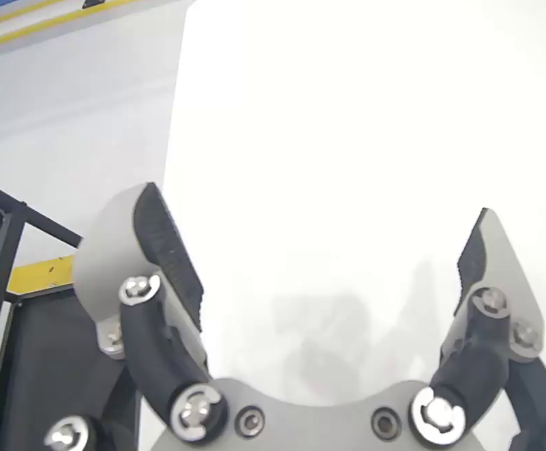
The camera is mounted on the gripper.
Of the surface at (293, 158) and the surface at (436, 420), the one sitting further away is the surface at (293, 158).
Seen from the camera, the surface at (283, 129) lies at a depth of 259 mm.
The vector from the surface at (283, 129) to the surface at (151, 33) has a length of 1464 mm.
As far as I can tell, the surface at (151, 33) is 1391 mm from the camera.
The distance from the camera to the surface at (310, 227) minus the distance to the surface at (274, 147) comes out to -37 mm.
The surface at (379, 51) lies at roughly 273 mm from the camera.
